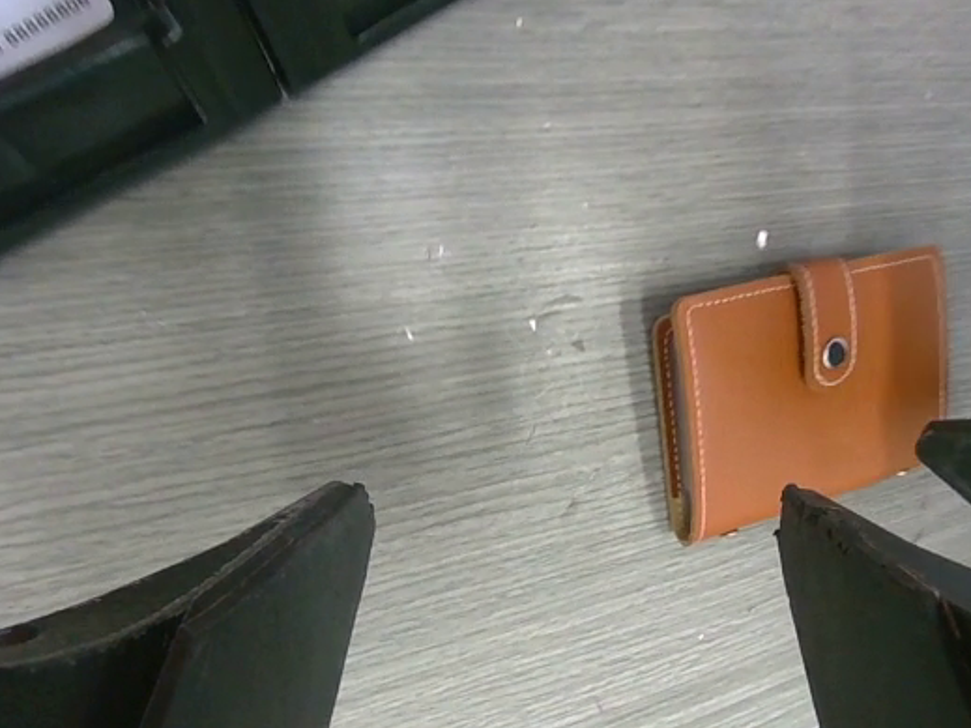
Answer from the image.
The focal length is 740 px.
Query: In photo terms, if a rope tied to the VIP credit card at pixel (45, 8) is pulled rightwards, does the VIP credit card at pixel (45, 8) move away from the centre or toward the centre?
Result: Toward the centre
Query: Swinging the camera right or left would put the VIP credit card at pixel (45, 8) farther from the centre of view. Which is it?
Result: Right
